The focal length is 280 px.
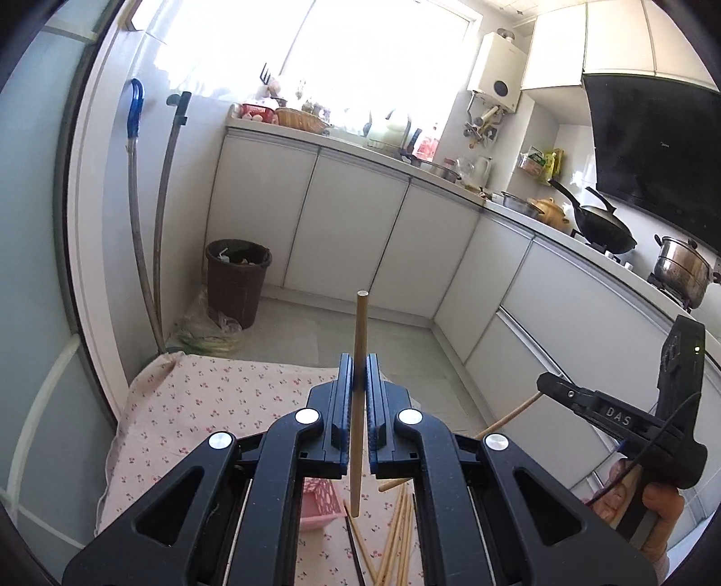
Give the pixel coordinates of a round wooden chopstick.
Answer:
(359, 343)

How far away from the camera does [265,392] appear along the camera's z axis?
506 millimetres

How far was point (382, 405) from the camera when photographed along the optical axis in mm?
87

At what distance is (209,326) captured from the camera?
0.905m

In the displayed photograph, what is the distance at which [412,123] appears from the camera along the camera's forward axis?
1.370 meters

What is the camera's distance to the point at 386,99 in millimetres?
1424

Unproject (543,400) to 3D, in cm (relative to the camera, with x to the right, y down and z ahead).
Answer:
(59.7, 34.7, 71.7)

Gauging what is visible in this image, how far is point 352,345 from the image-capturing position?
120.6 centimetres

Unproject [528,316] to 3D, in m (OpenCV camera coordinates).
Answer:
(0.606, 0.080, 0.869)

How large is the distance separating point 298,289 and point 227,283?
1.374 feet

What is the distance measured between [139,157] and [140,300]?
0.376 metres

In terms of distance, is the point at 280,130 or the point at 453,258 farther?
the point at 453,258

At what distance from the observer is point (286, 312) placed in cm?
125.9

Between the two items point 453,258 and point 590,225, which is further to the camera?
point 453,258

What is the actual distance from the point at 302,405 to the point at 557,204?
153.3 centimetres

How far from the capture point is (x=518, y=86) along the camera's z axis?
1.222 m

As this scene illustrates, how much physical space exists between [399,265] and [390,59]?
1.359 m

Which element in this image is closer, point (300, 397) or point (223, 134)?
point (300, 397)
